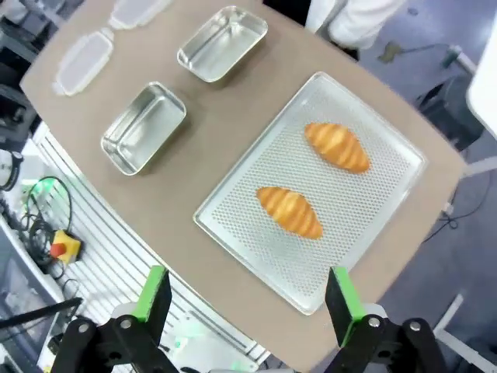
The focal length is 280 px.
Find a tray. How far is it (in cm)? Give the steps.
Position in the image: (368, 217)
Opposite edges: (254, 142), (372, 241)
Size in pixels = sqrt((372 - 254)^2 + (241 - 142)^2) = 154 px
Actual size: about 31.0 cm
Distance from the camera = focal length * actual size / size in pixels = 280 * 31.0 / 154 = 56.4 cm
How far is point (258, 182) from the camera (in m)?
0.56
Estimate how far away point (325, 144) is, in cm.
50.8
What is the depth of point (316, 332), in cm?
51.6
